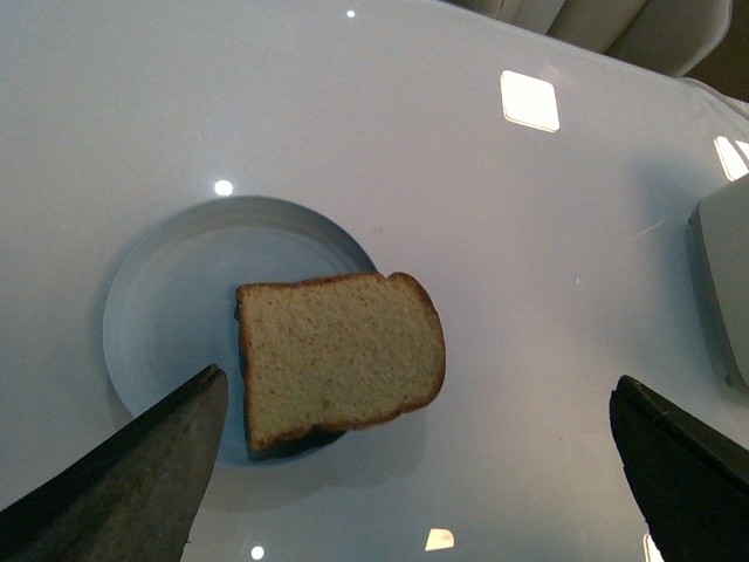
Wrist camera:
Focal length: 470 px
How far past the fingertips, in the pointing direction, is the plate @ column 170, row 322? 19.0 centimetres
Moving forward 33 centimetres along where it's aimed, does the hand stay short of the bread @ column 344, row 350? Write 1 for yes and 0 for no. 0
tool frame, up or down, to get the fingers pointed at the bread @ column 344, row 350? down
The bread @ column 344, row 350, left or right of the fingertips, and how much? 2.8 centimetres to the left
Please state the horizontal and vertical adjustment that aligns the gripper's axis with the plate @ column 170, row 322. 15.0 centimetres to the left, then 11.3 centimetres down
